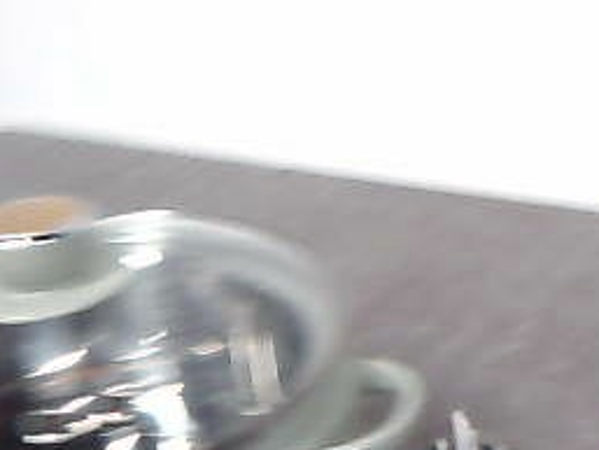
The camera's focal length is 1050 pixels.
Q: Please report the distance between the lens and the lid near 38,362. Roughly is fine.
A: 52 cm.
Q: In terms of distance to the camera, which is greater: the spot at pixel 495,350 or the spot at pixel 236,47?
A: The spot at pixel 236,47.
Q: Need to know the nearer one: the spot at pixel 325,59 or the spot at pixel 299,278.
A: The spot at pixel 299,278.
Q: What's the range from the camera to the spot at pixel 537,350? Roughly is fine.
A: 66 cm.
